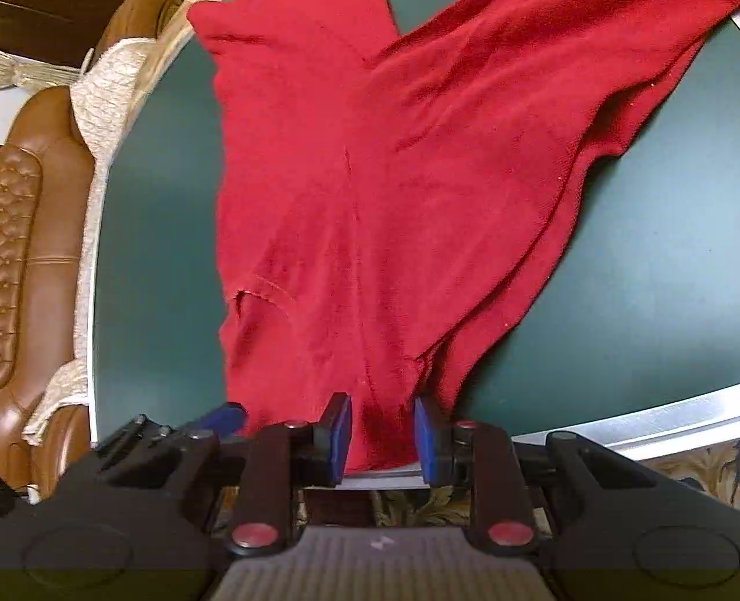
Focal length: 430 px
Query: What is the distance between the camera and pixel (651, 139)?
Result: 13.4 cm
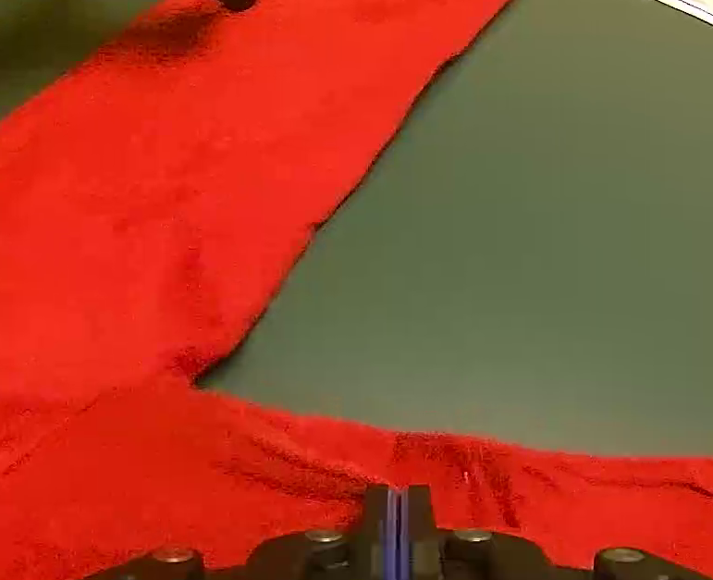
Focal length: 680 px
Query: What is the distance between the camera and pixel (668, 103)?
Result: 33.3 cm
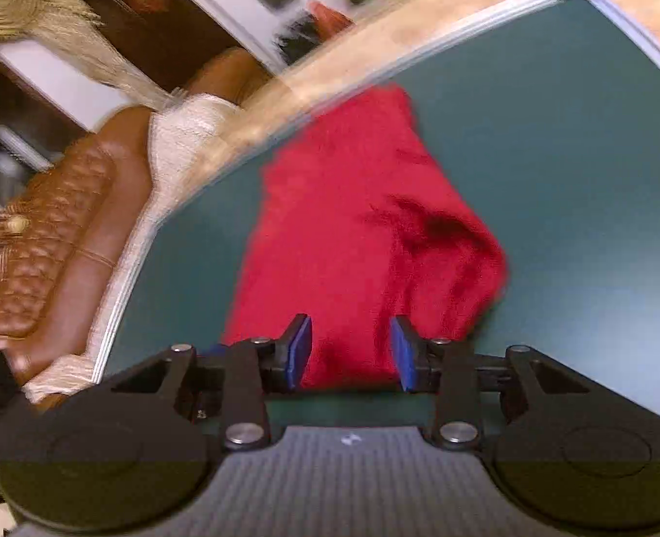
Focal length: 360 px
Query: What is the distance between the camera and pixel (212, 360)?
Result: 8.9 cm
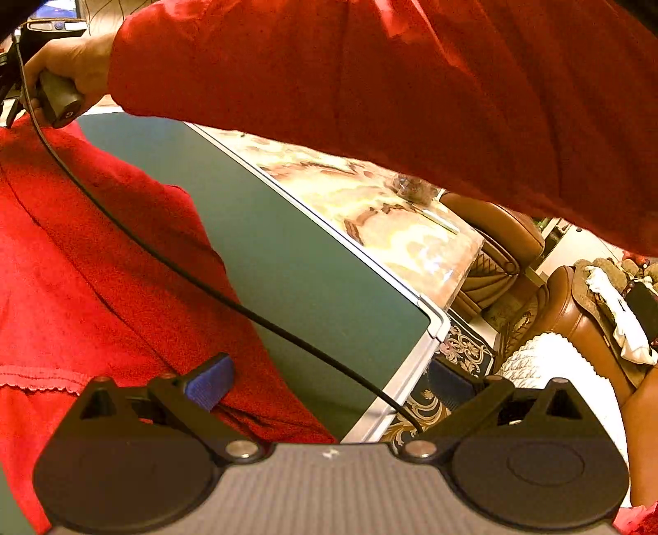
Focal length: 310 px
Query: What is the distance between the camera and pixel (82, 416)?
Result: 6.1 cm
